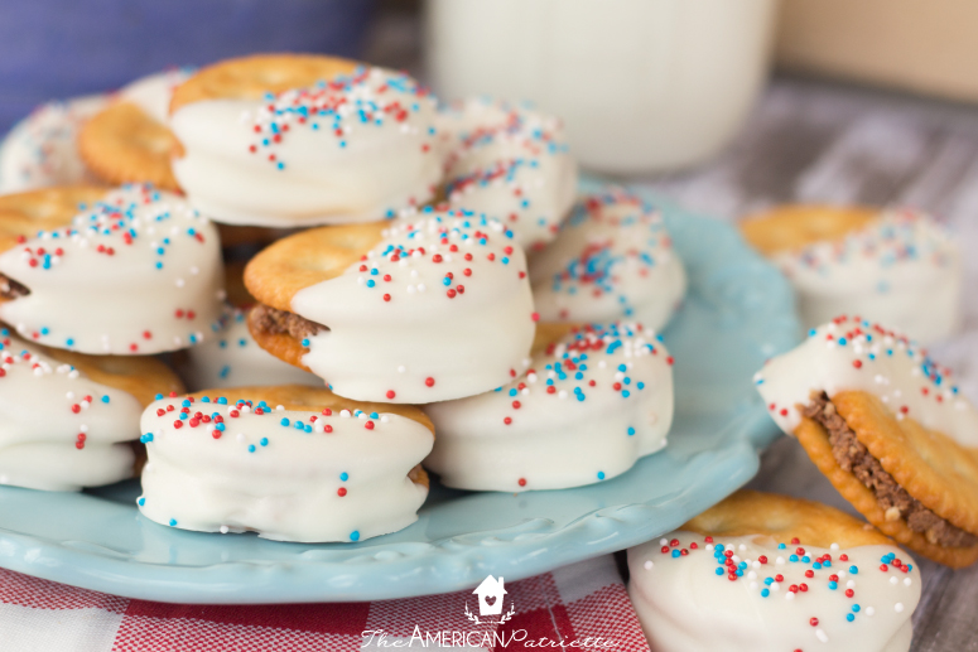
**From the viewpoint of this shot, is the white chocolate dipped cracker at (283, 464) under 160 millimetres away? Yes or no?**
no

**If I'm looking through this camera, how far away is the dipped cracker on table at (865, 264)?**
about 324 millimetres

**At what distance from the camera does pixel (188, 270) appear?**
about 259 millimetres

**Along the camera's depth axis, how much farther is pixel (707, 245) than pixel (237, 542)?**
about 101 millimetres

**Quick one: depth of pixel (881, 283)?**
about 321 millimetres

